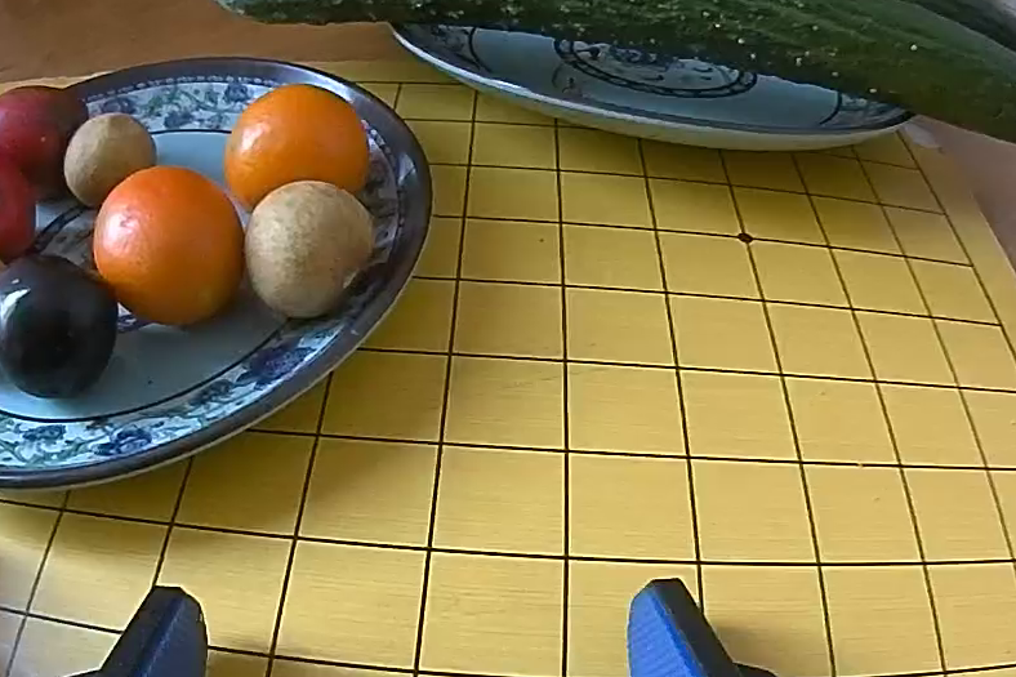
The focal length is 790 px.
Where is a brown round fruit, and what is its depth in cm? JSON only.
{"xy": [306, 237], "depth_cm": 14.5}
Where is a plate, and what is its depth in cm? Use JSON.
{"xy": [170, 395], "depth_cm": 15.2}
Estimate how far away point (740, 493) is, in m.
0.14
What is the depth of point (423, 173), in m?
0.17
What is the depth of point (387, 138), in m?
0.19
